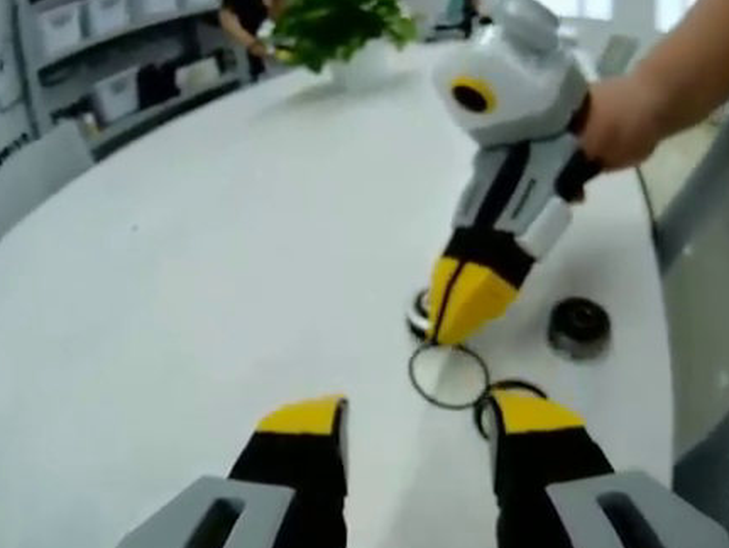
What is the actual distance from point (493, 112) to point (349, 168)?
0.968ft

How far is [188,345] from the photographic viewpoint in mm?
259

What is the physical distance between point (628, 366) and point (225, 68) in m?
2.87

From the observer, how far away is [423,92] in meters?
0.72

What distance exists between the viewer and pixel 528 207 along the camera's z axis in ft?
0.54

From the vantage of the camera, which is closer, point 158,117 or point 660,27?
point 158,117

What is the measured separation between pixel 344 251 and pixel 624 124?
0.24 meters

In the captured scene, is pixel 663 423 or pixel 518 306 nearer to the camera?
pixel 663 423

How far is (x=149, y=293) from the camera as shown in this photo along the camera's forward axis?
1.032ft

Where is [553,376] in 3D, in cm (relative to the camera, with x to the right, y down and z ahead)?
(11.2, 6.6, 19.2)

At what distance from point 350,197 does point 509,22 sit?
0.27 metres

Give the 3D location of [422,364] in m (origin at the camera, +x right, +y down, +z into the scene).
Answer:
(0.035, 0.057, 0.219)

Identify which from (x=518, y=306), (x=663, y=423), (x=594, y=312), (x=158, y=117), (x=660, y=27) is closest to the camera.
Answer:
(x=663, y=423)

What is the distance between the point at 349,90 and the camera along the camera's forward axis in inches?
31.74

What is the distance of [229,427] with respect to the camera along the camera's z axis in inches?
7.99

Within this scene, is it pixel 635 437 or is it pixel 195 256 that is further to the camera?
pixel 195 256

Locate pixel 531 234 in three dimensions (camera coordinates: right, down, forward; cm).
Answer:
(8.1, -1.8, 16.2)

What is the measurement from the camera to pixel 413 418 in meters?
0.19

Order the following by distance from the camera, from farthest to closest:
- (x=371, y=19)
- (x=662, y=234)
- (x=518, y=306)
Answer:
(x=371, y=19) → (x=662, y=234) → (x=518, y=306)

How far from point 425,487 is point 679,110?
284 mm

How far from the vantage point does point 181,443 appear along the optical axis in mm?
195

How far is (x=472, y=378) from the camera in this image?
205mm

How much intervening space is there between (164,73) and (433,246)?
2.32 m
